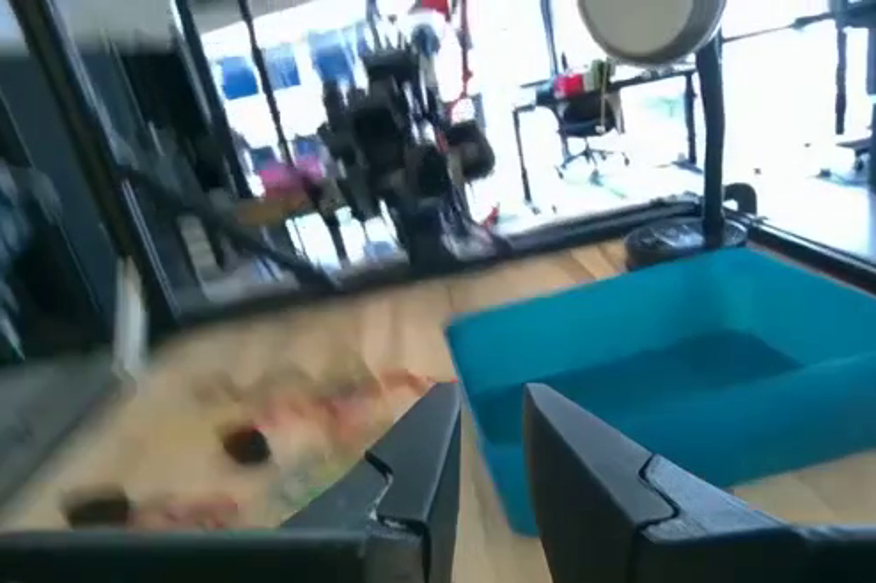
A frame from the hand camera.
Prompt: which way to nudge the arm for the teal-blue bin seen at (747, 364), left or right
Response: My answer: right.

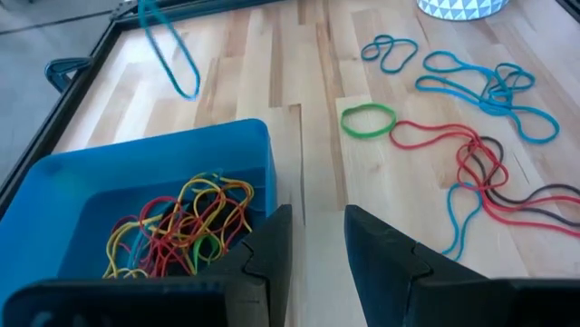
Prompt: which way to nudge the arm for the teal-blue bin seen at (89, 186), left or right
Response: My answer: left.

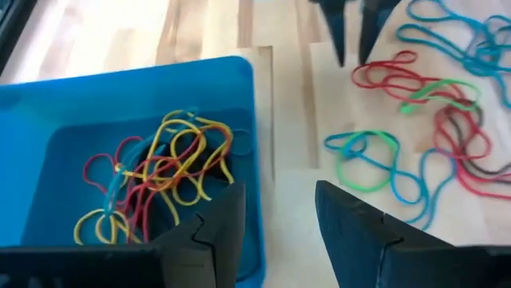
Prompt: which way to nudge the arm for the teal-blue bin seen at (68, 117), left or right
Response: My answer: left.

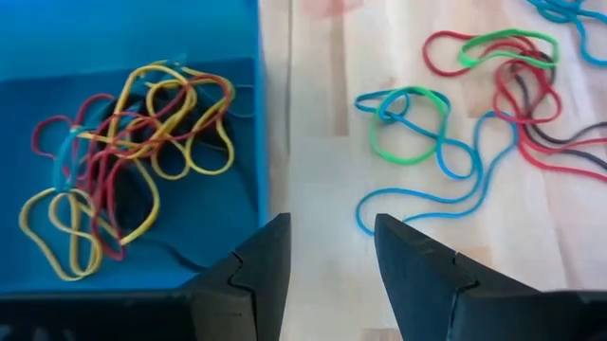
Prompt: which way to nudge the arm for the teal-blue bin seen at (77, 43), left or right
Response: My answer: left.

